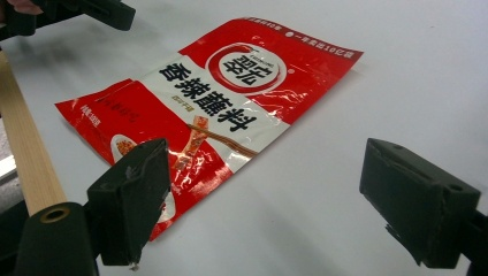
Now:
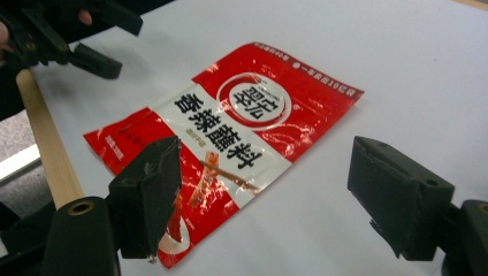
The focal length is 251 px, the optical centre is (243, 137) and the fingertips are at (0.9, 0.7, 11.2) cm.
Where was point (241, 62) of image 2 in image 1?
[230, 34]
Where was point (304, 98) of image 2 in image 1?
[299, 63]
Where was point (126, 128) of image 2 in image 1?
[104, 97]
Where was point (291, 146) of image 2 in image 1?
[288, 109]
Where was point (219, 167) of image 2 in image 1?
[209, 130]
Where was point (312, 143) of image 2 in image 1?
[310, 104]
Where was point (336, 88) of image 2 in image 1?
[333, 52]
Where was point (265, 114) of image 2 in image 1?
[258, 80]
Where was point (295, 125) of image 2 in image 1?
[291, 89]
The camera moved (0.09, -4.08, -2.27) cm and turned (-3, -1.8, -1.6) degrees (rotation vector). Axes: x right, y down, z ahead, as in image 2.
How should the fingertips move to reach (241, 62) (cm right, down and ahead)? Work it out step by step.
In image 1: (230, 34)
Lens distortion: small
Without the rotation = (230, 34) rotated by (3, 1.8, 1.6) degrees = (241, 18)
Parallax in y = 18 - 62 = -44 px
Pixels from centre = 18 - 137 = -119 px
Depth = (focal length * move down - pixels from centre * move ahead) / parallax = (251 * (-4.08) - (-119) * (-2.27)) / (-44) = (-1024.08 - 270.13) / (-44) = -1294.21 / (-44) = 29.4 cm
Right of the camera = (x - centre x) * depth / focal length = (241 - 243) * 29.4 / 251 = -0.2 cm
Down from the camera = (y - centre y) * depth / focal length = (62 - 137) * 29.4 / 251 = -8.8 cm
Offset = (right, down, depth) - fingertips = (-0.2, -8.8, 29.4) - (0.9, 0.7, 11.2) = (-1.1, -9.5, 18.2) cm
If I closed now, would that point be between the fingertips? no
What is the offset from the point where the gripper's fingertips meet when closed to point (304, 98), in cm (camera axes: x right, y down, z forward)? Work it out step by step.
In image 1: (299, 63)
Lens distortion: small
Without the rotation = (299, 63) rotated by (3, 1.8, 1.6) degrees = (311, 50)
Parallax in y = 50 - 98 = -48 px
Pixels from centre = 50 - 137 = -87 px
Depth = (focal length * move down - pixels from centre * move ahead) / parallax = (251 * (-4.08) - (-87) * (-2.27)) / (-48) = (-1024.08 - 197.49) / (-48) = -1221.57 / (-48) = 25.4 cm
Right of the camera = (x - centre x) * depth / focal length = (304 - 243) * 25.4 / 251 = 6.2 cm
Down from the camera = (y - centre y) * depth / focal length = (98 - 137) * 25.4 / 251 = -3.9 cm
Offset = (right, down, depth) - fingertips = (6.2, -3.9, 25.4) - (0.9, 0.7, 11.2) = (5.3, -4.6, 14.2) cm
If I closed now, would that point be between the fingertips? no
